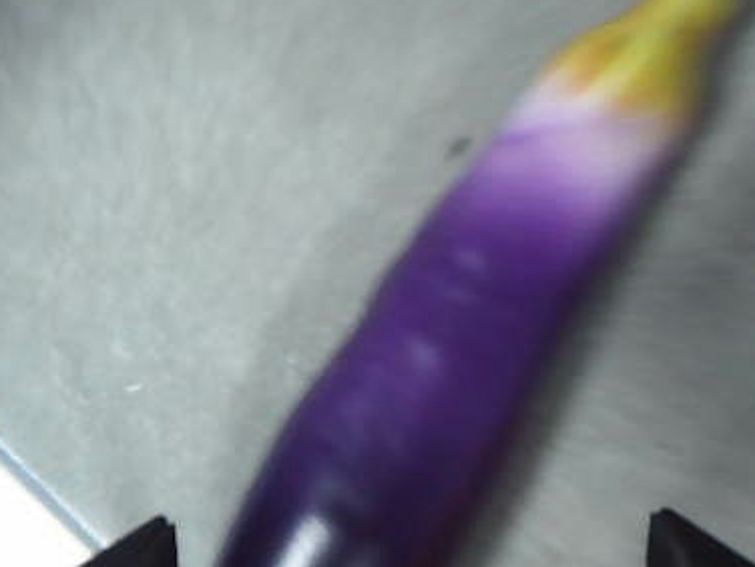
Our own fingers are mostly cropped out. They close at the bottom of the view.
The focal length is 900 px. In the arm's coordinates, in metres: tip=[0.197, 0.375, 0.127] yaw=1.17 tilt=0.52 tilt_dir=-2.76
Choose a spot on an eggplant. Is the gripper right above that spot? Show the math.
Eggplant: pixel (436, 391)
Spot straight below the gripper: (568, 447)
Offset right in the picture ≈ -0.019 m
Offset up in the picture ≈ 0.015 m
Picture right, in the arm's axes = (cos(yaw), sin(yaw)) = (cos(1.17), sin(1.17)) = (0.390, 0.921)
Picture up, in the arm's axes = (-sin(yaw), cos(yaw)) = (-0.921, 0.390)
Move = offset right · picture right + offset up · picture up = -0.019 · (0.390, 0.921) + 0.015 · (-0.921, 0.390) = (-0.021, -0.012) m
New position = tip + move = (0.197, 0.375) + (-0.021, -0.012) = (0.176, 0.363) m
Length of the move = √((-0.021)² + (-0.012)²) = 0.024 m
Lined up (within 0.02 m)? 0.024 ≥ 0.02, so no
